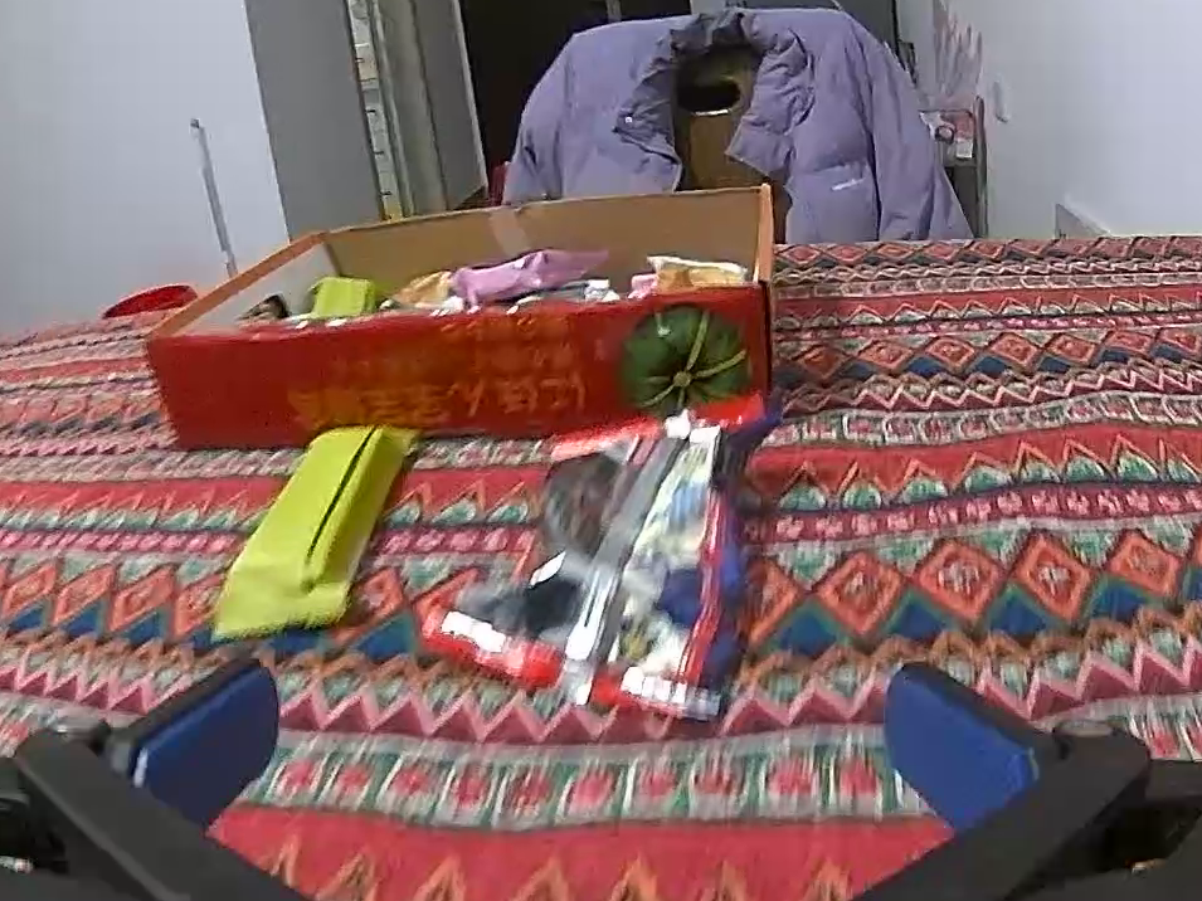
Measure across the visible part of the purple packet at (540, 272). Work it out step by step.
Real size ≈ 10.1 cm
Endpoints: (456, 292), (607, 257)
Size in the image = √((607 − 456)² + (292 − 257)²) = 155 px
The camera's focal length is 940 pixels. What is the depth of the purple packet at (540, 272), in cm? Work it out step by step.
Distance = focal length × real size ÷ size in the image = 940 × 10.1 ÷ 155 = 61.3 cm
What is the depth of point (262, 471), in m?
0.457
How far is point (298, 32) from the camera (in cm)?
290.5
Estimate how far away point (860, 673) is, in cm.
26.8
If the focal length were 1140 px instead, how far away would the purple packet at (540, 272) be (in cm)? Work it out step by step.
Distance = focal length × real size ÷ size in the image = 1140 × 10.1 ÷ 155 = 74.3 cm
